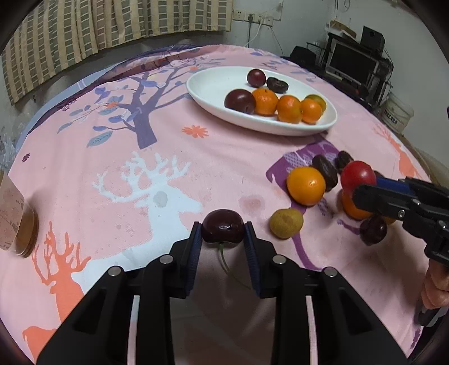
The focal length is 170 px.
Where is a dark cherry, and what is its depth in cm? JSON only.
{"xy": [223, 229], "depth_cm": 10.9}
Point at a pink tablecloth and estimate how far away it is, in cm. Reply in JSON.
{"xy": [168, 141], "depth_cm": 19.1}
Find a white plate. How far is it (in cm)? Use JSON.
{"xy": [205, 86], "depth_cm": 27.2}
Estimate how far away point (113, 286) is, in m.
0.05
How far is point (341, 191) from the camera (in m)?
0.17
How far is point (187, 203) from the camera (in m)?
0.15
